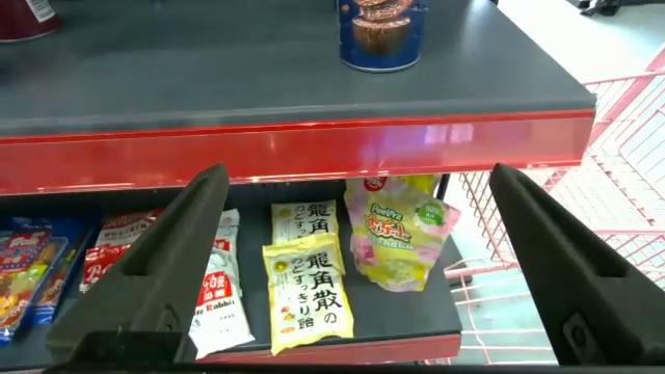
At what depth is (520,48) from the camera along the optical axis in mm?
288

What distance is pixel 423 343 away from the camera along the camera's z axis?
0.482 meters

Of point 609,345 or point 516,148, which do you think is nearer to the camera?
point 609,345

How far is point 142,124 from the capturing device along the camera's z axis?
8.84 inches

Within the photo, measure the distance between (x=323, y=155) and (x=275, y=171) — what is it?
0.035m

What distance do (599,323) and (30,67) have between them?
41.9 centimetres

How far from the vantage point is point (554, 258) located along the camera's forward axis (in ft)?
0.279

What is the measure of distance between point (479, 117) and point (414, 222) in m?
0.258

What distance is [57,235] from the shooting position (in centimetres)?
58.4

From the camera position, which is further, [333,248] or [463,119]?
[333,248]

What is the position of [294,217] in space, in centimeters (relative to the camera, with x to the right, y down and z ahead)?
(-6.4, 5.4, 60.6)

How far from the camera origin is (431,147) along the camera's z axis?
24.1 cm

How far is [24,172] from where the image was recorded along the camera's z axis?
0.222 meters

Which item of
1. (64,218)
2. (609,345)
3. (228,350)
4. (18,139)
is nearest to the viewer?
(609,345)

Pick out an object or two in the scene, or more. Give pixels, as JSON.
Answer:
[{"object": "cart", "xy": [630, 177]}]

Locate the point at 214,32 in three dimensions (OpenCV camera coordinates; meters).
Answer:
(-0.114, -0.152, 0.332)

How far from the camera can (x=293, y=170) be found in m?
0.236

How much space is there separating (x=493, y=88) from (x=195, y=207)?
22.6cm
